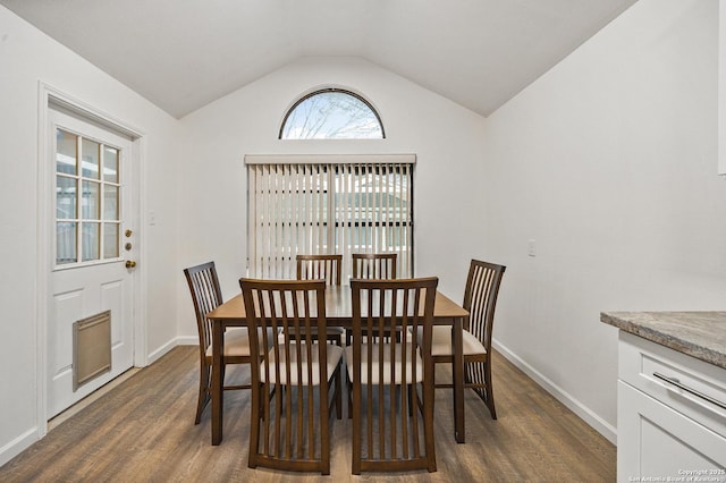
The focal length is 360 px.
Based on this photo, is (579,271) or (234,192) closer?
(579,271)

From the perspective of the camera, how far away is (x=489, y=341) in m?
2.12

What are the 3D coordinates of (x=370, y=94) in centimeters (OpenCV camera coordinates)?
(8, -154, 378)

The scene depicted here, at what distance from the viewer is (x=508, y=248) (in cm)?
324

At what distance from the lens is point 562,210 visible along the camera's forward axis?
2441 mm

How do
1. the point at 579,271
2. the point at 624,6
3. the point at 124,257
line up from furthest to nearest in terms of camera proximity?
the point at 124,257 → the point at 579,271 → the point at 624,6

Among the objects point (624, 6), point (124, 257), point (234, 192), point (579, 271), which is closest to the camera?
point (624, 6)

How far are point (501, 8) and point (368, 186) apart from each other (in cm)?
192

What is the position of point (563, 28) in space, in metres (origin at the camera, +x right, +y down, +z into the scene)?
(1.23, -1.30, 2.21)

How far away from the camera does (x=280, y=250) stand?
3.75m

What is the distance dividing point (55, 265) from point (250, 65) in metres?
2.32

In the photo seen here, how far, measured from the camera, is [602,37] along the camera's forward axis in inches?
80.4

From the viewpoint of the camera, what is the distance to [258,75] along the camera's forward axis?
12.0ft

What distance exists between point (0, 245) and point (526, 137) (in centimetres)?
342

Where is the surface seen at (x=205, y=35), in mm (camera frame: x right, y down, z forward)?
(-1196, -1568, 2742)

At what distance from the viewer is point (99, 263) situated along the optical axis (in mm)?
2619

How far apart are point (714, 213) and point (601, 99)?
3.05ft

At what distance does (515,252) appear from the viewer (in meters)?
3.11

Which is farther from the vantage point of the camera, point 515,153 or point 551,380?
point 515,153

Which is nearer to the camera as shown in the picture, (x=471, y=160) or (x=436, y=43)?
(x=436, y=43)

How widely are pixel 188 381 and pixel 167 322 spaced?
3.05 feet

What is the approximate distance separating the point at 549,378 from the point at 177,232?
140 inches

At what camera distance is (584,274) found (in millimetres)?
2205
